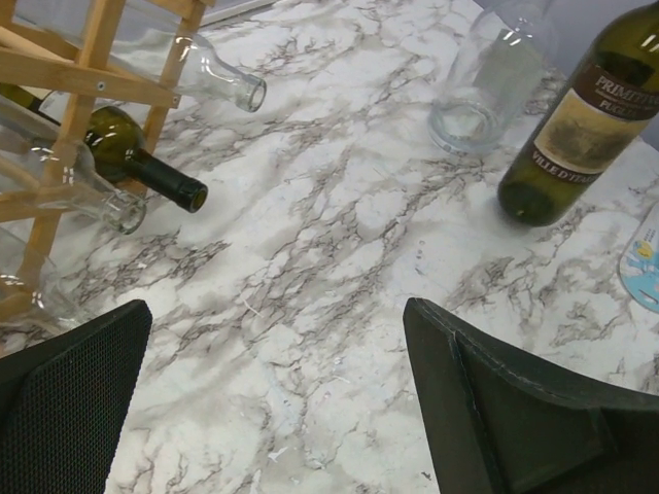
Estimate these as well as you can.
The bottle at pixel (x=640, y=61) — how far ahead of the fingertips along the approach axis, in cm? Looks like 24 centimetres.
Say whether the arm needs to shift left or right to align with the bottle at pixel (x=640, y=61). For the bottle at pixel (x=640, y=61), it's right.
